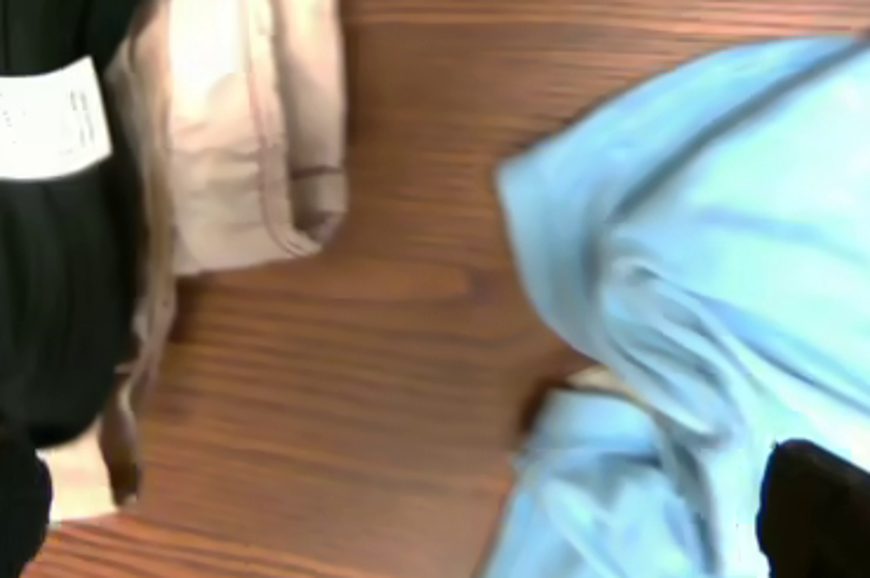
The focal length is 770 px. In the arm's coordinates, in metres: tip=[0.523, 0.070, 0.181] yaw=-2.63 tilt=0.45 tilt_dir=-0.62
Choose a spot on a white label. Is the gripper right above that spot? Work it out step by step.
White label: pixel (22, 121)
Going straight down, the gripper lands at: (501, 267)
Gap right in the image ≈ -0.099 m
Gap up in the image ≈ 0.046 m
Image right, in the arm's axes = (cos(yaw), sin(yaw)) = (cos(-2.63), sin(-2.63)) = (-0.872, -0.490)
Image up, in the arm's axes = (-sin(yaw), cos(yaw)) = (0.490, -0.872)
Move = gap right * image right + gap up * image up = -0.099 * (-0.872, -0.490) + 0.046 * (0.490, -0.872) = (0.109, 0.008) m
Goal = tip + move = (0.523, 0.070) + (0.109, 0.008) = (0.632, 0.078) m
Length of the move = sqrt(0.109^2 + 0.008^2) = 0.109 m
Lined up (within 0.02 m)? 0.109 >= 0.02, so no
